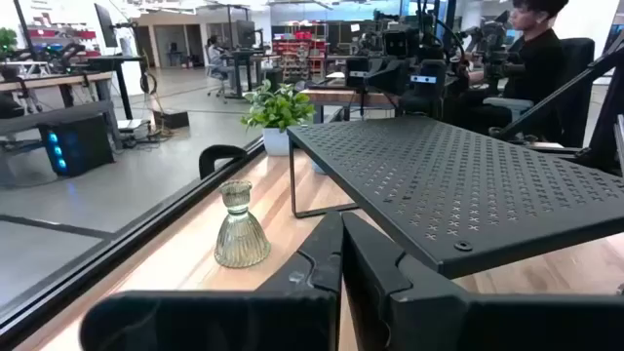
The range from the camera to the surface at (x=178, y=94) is 497 centimetres.
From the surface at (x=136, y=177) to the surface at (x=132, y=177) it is 4 centimetres.
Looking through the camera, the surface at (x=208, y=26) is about 456 centimetres away.
